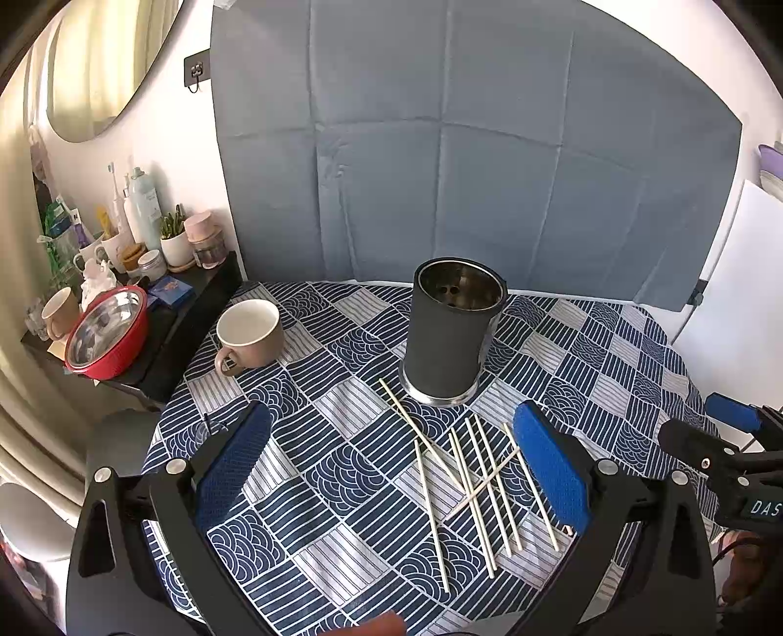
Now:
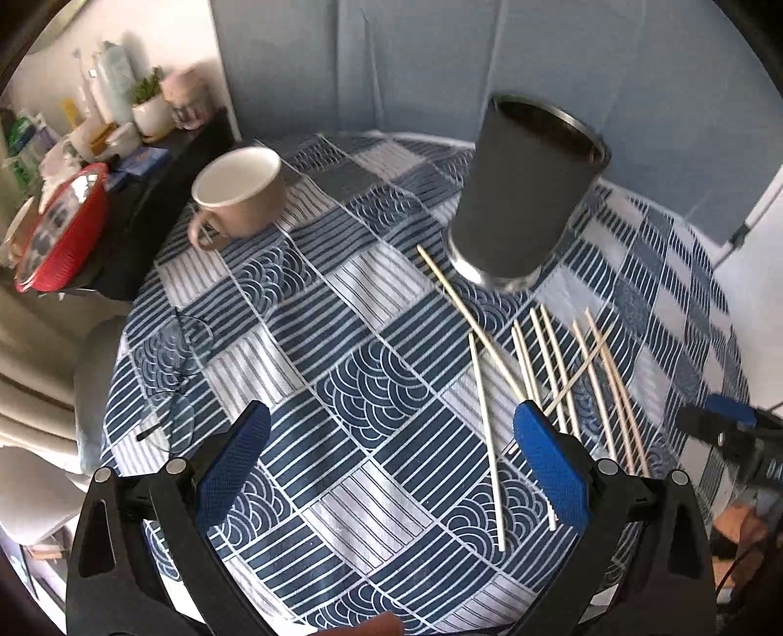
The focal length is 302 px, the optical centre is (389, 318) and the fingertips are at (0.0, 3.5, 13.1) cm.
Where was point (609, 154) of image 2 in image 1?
[506, 296]
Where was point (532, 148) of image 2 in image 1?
[442, 309]
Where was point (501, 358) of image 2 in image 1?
[440, 455]
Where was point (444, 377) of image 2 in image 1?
[395, 469]
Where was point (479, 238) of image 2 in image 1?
[422, 371]
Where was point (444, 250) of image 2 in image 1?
[399, 379]
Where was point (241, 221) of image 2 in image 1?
[251, 357]
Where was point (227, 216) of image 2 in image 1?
[242, 352]
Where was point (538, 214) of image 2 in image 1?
[454, 352]
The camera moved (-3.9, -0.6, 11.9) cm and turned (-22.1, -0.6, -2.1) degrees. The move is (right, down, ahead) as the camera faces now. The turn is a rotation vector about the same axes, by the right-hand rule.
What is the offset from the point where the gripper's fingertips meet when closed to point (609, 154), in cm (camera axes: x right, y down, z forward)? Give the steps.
In image 1: (506, 296)
Lens distortion: too large to triangulate
Depth ~ 16.8 cm
Right of the camera ~ 17.8 cm
Down from the camera ~ -13.2 cm
From the fingertips = (right, down, depth) - fingertips = (17.8, -13.2, 16.8) - (0.0, 3.5, 13.1) = (17.8, -16.7, 3.7) cm
Is that point where the fingertips would close? no
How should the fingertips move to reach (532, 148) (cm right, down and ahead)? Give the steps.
In image 1: (442, 309)
Lens distortion: too large to triangulate
Depth ~ 16.3 cm
Right of the camera ~ 9.6 cm
Down from the camera ~ -11.4 cm
From the fingertips = (right, down, depth) - fingertips = (9.6, -11.4, 16.3) - (0.0, 3.5, 13.1) = (9.6, -14.9, 3.2) cm
Is that point where the fingertips would close? no
